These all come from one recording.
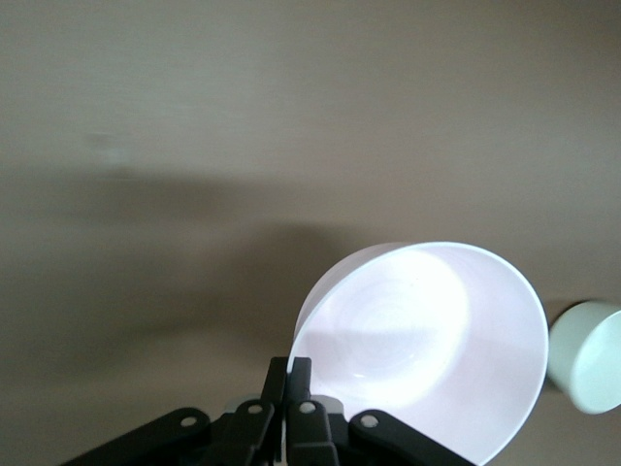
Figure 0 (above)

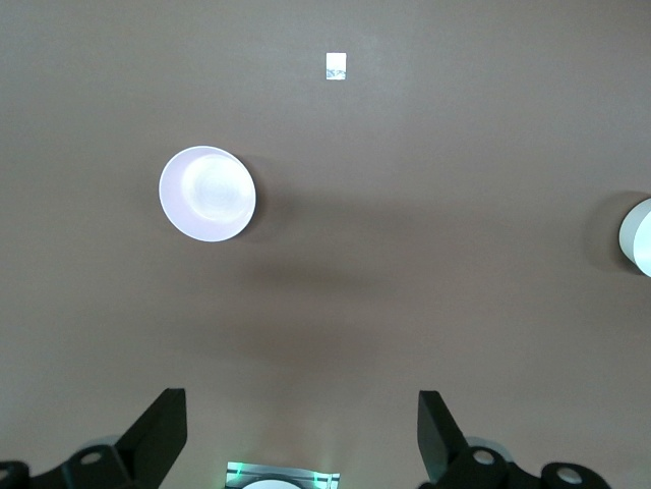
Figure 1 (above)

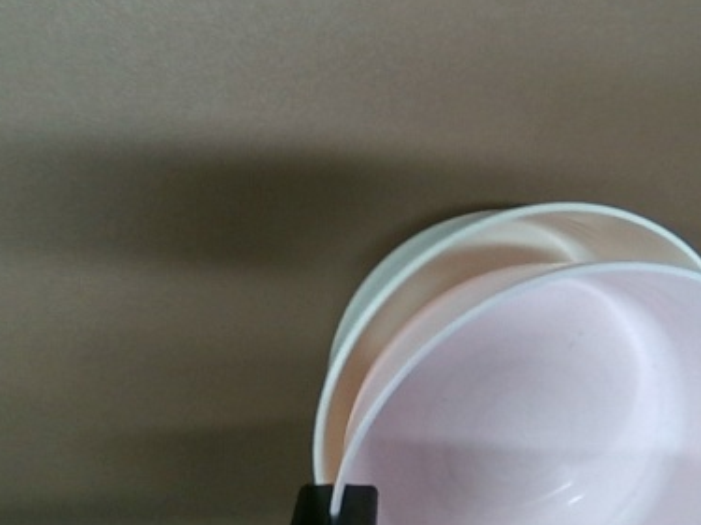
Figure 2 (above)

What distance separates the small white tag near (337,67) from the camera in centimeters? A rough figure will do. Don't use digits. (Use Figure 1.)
Forty-eight centimetres.

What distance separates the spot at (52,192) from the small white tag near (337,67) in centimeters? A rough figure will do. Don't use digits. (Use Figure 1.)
Forty-one centimetres.

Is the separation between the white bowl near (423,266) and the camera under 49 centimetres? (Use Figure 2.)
Yep.

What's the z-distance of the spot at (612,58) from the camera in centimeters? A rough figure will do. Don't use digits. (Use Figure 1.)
Forty-eight centimetres.

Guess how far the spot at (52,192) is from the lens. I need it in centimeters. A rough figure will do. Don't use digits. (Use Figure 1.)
Fifty-three centimetres.

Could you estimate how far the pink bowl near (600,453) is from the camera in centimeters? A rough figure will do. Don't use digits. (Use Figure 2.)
Twenty-one centimetres.

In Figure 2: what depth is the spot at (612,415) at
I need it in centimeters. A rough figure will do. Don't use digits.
Twenty-one centimetres.

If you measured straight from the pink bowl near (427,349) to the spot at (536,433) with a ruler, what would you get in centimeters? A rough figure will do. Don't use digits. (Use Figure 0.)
Thirty-seven centimetres.

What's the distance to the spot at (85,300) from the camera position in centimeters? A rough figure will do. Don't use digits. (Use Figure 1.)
Fifty-eight centimetres.

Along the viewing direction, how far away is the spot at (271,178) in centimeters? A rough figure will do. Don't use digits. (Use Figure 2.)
Twenty centimetres.

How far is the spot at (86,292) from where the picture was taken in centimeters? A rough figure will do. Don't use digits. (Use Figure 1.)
Fifty-eight centimetres.

